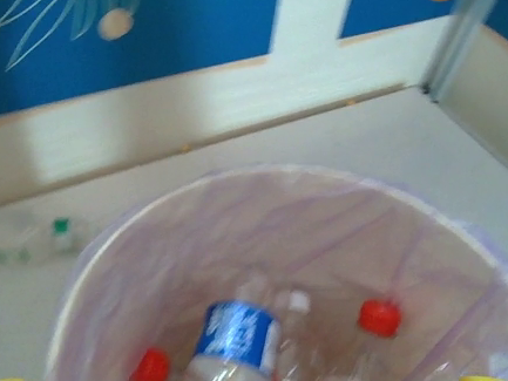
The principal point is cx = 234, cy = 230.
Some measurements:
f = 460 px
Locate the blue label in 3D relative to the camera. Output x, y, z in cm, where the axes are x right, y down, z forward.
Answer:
(0.1, 7.5, 31.7)
